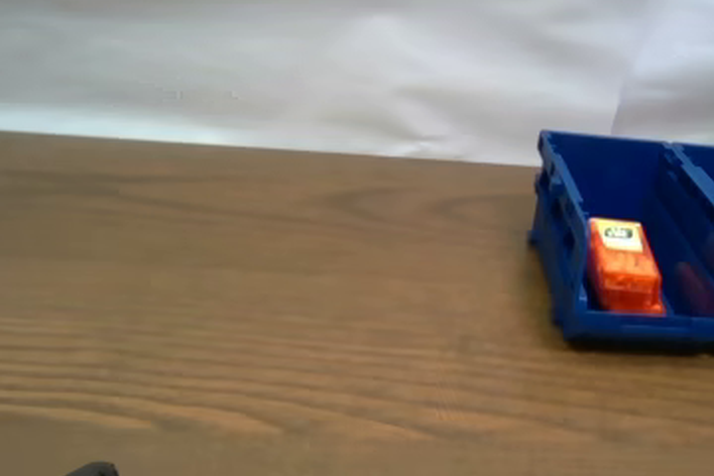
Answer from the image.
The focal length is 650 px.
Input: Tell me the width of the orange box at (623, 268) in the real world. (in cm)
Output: 4.2 cm
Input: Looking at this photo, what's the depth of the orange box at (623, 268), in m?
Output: 0.394 m
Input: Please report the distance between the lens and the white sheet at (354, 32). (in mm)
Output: 562 mm
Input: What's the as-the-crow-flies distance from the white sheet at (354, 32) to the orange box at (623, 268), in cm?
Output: 32.4 cm
